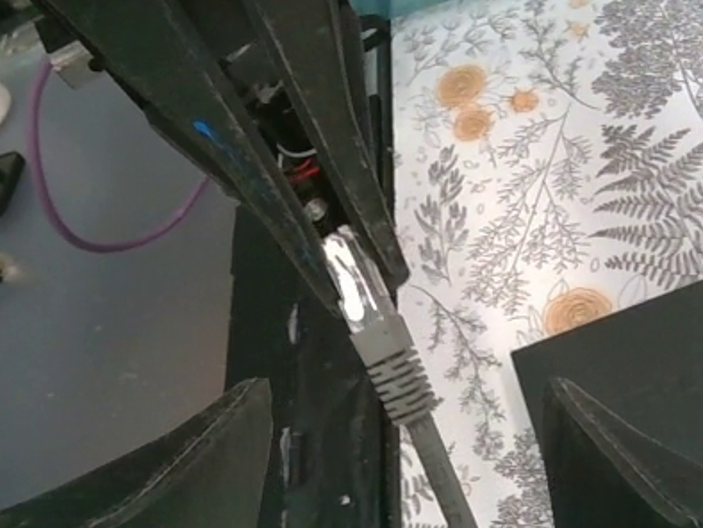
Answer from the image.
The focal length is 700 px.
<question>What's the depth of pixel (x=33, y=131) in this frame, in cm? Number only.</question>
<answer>75.2</answer>
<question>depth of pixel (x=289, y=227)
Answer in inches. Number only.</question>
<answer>5.8</answer>
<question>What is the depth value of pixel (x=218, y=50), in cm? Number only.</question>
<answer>15.2</answer>
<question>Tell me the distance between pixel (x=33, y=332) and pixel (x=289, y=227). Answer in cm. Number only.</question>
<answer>54.6</answer>
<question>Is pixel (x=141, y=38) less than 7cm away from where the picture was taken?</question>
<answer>no</answer>
